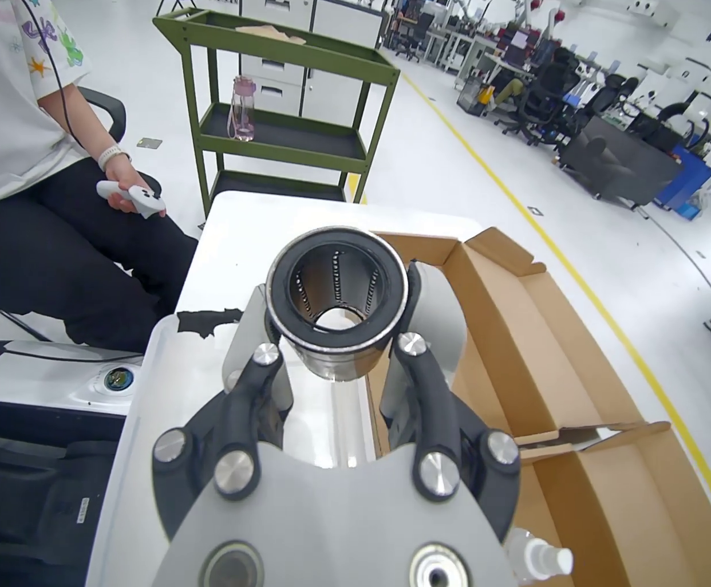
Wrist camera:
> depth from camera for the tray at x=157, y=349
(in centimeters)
24.2
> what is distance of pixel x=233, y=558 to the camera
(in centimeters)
4.6
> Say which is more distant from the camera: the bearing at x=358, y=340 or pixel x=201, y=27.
pixel x=201, y=27
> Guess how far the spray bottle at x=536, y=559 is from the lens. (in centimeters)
17.9
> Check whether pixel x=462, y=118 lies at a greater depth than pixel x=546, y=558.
Yes
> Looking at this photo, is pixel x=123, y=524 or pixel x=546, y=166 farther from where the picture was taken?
pixel x=546, y=166
